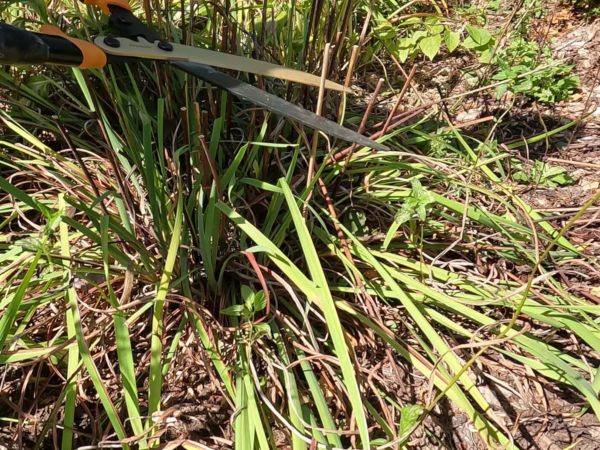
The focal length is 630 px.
Physically, the long steel blade @ x=209, y=60 is about 248 millimeters in length.
Physically, the orange handle accent @ x=83, y=45 is about 62 millimeters in length.
The real width of the orange handle accent @ x=83, y=45 is roughly 22 millimeters.
The camera is separated from the long steel blade @ x=209, y=60 by 588 millimeters.
